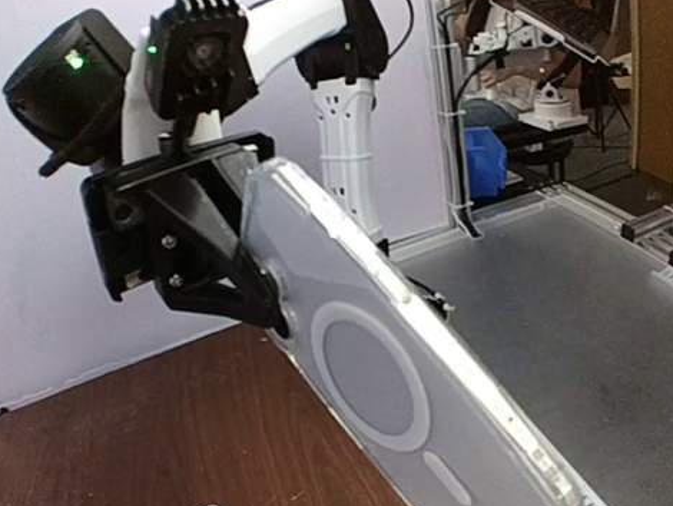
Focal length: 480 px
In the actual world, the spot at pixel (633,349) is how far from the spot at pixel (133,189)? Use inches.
It comes to 22.3 in.
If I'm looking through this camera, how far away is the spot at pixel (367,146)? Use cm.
It's roughly 53.4 cm from the lens.
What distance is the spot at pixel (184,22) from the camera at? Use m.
The spot at pixel (184,22) sits about 0.159 m away.
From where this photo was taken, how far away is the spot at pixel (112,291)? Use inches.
8.9 in.
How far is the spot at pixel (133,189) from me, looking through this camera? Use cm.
Its depth is about 19.5 cm.
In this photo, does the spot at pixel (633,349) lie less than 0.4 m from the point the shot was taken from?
nope
